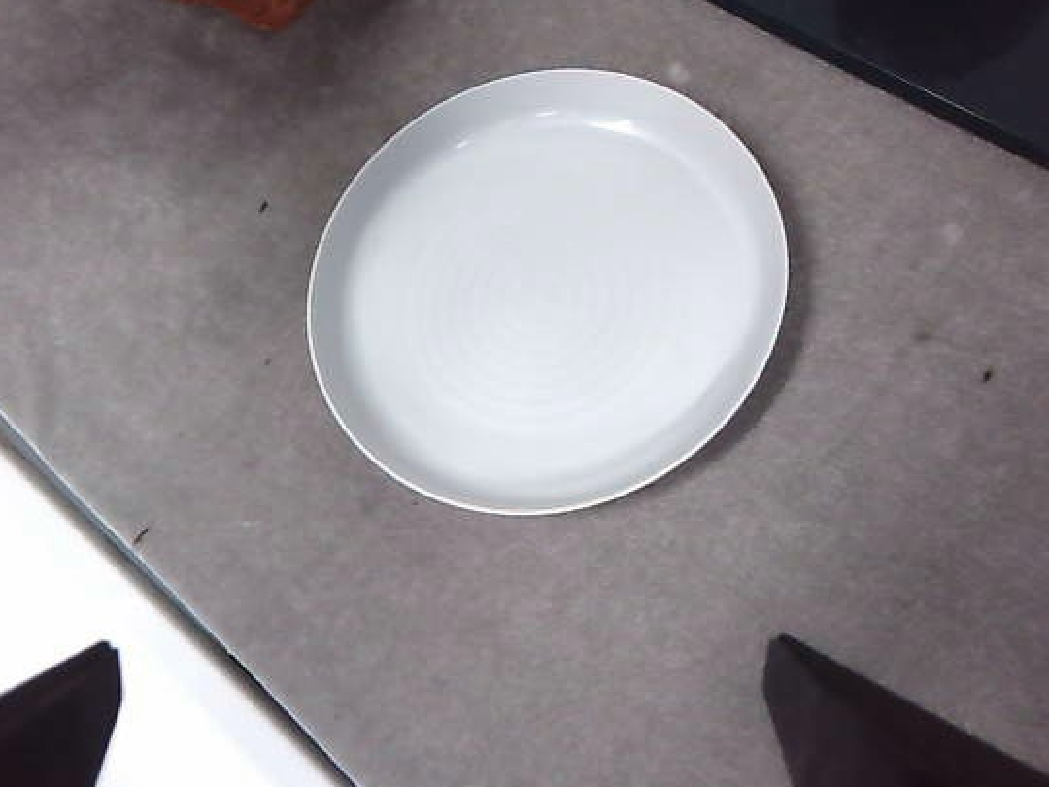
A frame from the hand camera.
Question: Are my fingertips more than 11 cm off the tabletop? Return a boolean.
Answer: True

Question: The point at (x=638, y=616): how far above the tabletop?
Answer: 0.0 cm

